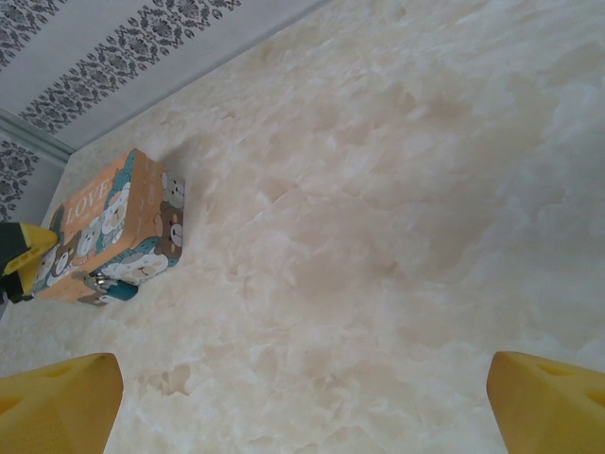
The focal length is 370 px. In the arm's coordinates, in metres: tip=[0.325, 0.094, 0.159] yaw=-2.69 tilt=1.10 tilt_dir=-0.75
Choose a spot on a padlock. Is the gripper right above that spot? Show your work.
Padlock: at (106, 286)
Where the gripper would land: (463, 412)
Error right in the image ≈ -0.345 m
Error up in the image ≈ 0.141 m
Image right, in the arm's axes = (cos(yaw), sin(yaw)) = (cos(-2.69), sin(-2.69)) = (-0.900, -0.436)
Image up, in the arm's axes = (-sin(yaw), cos(yaw)) = (0.436, -0.900)
Move = error right · image right + error up · image up = -0.345 · (-0.900, -0.436) + 0.141 · (0.436, -0.900) = (0.372, 0.024) m
New position = tip + move = (0.325, 0.094) + (0.372, 0.024) = (0.697, 0.118) m
Distance to move = √(0.372² + 0.024²) = 0.373 m
Lined up (within 0.02 m)? 0.373 ≥ 0.02, so no
